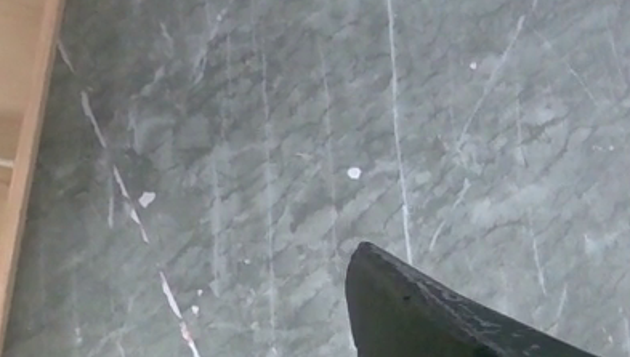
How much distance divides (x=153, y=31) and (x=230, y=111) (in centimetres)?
5.8

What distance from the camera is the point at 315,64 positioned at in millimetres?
384

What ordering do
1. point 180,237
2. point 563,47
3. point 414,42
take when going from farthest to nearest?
point 563,47 > point 414,42 > point 180,237

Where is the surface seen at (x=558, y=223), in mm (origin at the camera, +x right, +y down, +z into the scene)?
(133, 25, 422)

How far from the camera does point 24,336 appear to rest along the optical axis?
31.2 cm

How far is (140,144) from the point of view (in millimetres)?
344

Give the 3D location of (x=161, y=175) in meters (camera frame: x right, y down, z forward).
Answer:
(-0.079, -0.002, 0.346)

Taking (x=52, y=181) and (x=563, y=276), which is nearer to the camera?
(x=52, y=181)

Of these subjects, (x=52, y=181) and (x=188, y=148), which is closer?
(x=52, y=181)

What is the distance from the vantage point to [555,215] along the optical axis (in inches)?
16.61

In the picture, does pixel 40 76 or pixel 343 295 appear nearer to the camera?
pixel 40 76

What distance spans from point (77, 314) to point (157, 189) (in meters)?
0.073

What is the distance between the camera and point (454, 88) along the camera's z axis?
0.411 metres

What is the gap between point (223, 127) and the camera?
0.361m

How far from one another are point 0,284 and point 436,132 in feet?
0.810

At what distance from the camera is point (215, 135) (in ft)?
1.176

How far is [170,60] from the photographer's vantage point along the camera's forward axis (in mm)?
355

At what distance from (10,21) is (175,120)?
0.098m

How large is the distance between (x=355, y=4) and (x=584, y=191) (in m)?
0.169

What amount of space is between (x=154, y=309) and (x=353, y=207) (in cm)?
11.9

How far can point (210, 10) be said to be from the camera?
36.7cm

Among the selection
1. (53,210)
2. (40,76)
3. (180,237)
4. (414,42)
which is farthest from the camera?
(414,42)

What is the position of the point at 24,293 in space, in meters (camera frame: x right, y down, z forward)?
(-0.139, 0.056, 0.314)
